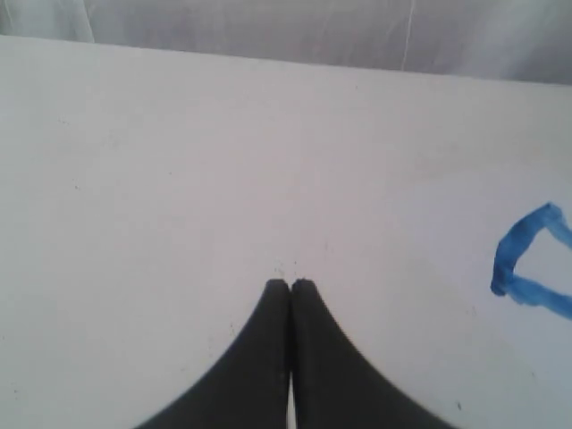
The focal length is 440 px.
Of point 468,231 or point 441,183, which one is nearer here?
point 468,231

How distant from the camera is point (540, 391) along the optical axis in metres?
0.268

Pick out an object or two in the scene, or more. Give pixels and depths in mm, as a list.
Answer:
- blue triangle (524, 268): 345 mm

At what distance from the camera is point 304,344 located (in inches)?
3.33

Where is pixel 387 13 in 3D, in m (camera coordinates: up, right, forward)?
(0.283, 0.161, 0.694)

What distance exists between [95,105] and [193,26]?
0.256 metres

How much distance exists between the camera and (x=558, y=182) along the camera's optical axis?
17.38 inches

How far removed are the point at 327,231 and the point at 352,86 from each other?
0.318 m

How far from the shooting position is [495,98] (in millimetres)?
609

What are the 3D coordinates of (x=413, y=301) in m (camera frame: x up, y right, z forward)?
(-0.076, 0.092, 0.316)

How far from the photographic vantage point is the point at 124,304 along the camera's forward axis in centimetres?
30.3

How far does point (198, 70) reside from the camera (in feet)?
2.100

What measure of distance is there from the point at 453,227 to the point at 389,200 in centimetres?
6.0

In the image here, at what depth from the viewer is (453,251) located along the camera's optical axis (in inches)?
14.08

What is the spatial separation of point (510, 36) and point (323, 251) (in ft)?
1.812

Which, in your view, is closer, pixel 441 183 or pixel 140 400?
pixel 140 400

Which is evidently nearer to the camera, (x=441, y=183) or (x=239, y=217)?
(x=239, y=217)

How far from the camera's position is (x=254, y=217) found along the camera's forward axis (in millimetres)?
380
